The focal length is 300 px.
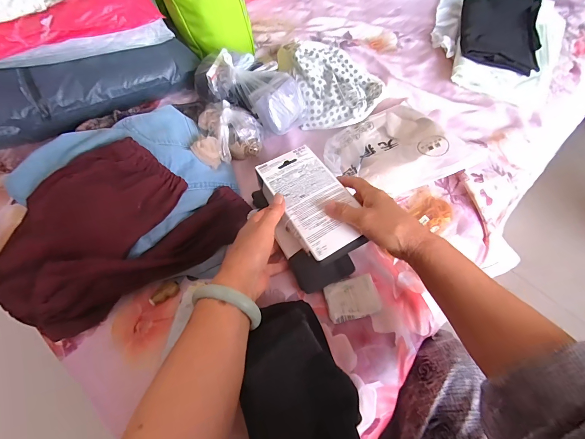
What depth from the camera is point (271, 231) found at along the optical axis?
14.41 inches

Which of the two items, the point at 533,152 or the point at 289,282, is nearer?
the point at 289,282

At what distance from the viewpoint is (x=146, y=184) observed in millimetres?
436

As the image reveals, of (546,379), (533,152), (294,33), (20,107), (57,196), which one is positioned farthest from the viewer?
(294,33)

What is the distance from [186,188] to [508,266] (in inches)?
21.32

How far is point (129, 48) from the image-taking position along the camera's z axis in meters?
0.555

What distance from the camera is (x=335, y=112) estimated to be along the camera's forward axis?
0.558 meters

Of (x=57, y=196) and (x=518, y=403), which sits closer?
(x=518, y=403)

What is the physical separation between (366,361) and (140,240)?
35.5cm

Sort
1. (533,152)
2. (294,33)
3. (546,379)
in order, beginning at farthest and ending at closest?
(294,33) > (533,152) > (546,379)

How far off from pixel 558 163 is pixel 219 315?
128.3 centimetres

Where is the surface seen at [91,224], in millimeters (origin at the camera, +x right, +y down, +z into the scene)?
(-276, 7, 416)

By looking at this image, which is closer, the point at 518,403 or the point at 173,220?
the point at 518,403

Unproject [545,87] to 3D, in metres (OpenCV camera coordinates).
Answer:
(0.511, -0.267, 0.611)

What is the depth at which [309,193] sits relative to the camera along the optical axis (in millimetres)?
427

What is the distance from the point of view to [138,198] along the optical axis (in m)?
0.432

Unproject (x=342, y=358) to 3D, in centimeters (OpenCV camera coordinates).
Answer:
(6.7, 18.7, 40.7)

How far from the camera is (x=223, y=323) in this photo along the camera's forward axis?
285 millimetres

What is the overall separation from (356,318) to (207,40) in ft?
1.874

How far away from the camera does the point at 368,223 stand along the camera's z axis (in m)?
0.361

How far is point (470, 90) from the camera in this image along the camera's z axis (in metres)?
0.607

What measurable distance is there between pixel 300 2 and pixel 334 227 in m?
0.644

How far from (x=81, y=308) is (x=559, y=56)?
3.265ft
